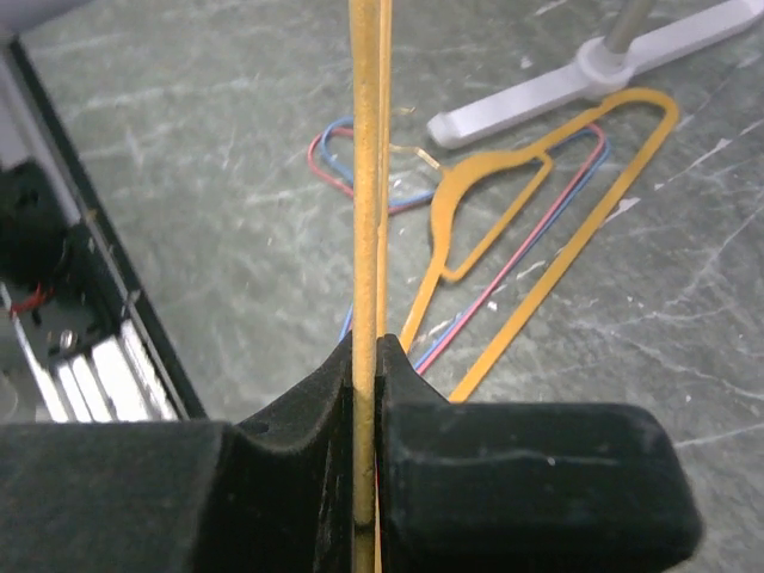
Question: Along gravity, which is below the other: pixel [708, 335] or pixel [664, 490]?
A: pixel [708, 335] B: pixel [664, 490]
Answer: A

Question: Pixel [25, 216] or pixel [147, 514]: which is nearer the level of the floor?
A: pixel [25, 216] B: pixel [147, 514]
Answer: A

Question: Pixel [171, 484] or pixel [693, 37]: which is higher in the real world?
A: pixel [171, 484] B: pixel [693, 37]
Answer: A

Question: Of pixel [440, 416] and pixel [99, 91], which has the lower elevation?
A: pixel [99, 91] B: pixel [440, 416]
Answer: A

